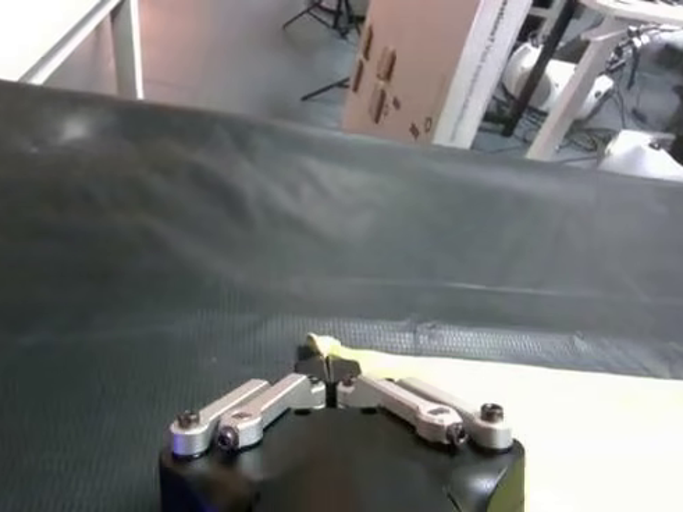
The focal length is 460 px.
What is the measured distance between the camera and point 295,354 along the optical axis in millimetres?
226

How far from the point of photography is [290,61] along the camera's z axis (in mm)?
2642

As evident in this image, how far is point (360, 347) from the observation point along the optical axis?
9.40 inches

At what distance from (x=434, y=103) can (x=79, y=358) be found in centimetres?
105.1

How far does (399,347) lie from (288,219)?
111 millimetres

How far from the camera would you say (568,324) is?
28.4 cm

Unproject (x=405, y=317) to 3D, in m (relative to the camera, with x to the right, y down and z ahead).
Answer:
(0.035, 0.035, 0.260)

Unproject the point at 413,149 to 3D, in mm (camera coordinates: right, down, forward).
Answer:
(61, -91, 396)

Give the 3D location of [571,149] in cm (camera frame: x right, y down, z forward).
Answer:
(117.5, -54.6, 242.8)

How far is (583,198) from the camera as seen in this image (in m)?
0.398

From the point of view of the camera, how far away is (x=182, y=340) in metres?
0.217

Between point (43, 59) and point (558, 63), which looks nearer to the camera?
point (43, 59)

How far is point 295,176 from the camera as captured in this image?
333 millimetres

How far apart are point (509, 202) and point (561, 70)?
2.541 metres

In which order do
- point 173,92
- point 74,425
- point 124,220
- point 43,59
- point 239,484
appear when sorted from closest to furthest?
point 239,484
point 74,425
point 124,220
point 43,59
point 173,92

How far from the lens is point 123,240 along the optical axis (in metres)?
0.253

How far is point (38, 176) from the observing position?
275mm

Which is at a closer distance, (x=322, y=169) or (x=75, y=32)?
(x=322, y=169)

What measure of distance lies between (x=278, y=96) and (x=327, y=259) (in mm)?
2195

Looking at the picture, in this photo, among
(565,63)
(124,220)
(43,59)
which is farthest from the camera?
(565,63)

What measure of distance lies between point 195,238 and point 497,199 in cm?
23.4

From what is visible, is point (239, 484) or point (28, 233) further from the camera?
point (28, 233)

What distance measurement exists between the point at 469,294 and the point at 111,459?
0.209m
